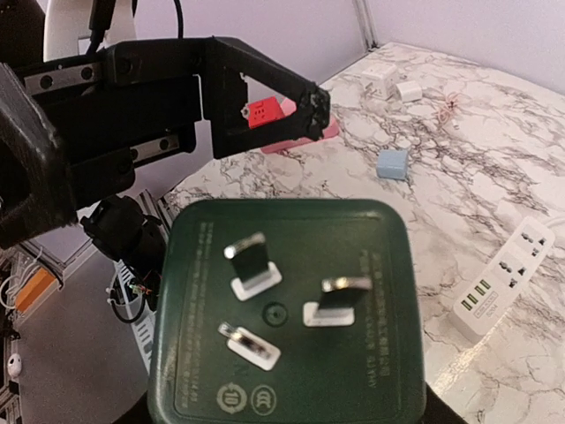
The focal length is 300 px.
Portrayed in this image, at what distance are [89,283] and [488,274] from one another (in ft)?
2.18

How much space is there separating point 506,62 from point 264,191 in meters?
0.59

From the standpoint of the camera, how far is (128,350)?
0.40 m

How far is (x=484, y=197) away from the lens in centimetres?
34.6

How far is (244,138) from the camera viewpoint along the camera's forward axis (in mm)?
147

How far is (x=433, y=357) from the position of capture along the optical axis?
0.26 meters

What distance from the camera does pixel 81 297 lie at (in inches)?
20.23

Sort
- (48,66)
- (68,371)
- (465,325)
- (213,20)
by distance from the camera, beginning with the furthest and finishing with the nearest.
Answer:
(213,20) → (68,371) → (465,325) → (48,66)

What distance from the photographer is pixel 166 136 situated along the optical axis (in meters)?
0.15

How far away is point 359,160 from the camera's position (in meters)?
0.47

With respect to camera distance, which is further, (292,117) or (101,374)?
(101,374)

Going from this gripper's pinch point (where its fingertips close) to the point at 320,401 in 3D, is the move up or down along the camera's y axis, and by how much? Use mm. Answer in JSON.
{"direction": "up", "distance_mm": 17}

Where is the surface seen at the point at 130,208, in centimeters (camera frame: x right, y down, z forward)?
(-20.8, -0.3, 40.3)

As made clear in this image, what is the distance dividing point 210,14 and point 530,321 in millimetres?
733

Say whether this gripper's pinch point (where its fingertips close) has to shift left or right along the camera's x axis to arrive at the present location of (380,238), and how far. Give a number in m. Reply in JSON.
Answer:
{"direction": "right", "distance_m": 0.022}

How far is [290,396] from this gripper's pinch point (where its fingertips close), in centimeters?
5.0

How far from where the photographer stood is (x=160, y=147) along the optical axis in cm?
15.5

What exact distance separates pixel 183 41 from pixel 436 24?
704 millimetres

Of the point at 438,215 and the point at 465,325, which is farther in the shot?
the point at 438,215

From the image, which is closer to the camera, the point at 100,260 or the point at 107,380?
the point at 107,380

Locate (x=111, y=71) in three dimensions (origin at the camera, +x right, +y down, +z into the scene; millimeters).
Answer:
(-73, -61, 112)

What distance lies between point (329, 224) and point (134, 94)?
0.12 metres

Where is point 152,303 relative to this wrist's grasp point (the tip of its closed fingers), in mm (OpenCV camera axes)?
(-190, 91, 334)

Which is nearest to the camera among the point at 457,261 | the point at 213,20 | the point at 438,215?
the point at 457,261

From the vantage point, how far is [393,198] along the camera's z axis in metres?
0.40

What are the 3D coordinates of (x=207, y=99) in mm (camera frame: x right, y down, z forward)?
(-36, -59, 154)

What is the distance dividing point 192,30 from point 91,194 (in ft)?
1.83
